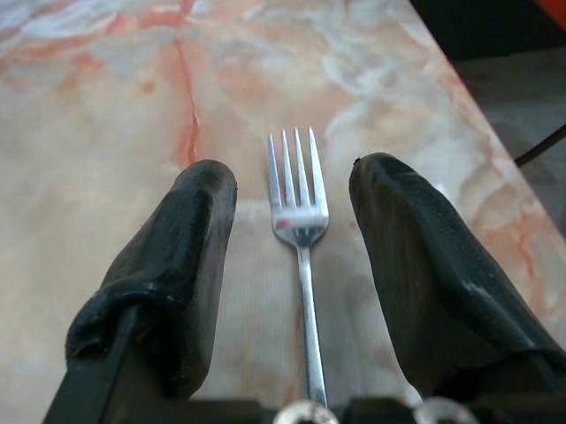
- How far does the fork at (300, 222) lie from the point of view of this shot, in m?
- 0.135 m
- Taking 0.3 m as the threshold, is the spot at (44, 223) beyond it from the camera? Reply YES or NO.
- NO
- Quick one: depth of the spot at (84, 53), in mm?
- 257 mm
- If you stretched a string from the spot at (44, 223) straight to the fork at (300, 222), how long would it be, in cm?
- 11.3 cm
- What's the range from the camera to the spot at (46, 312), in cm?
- 12.8 cm
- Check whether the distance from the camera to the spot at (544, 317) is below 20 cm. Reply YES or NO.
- YES
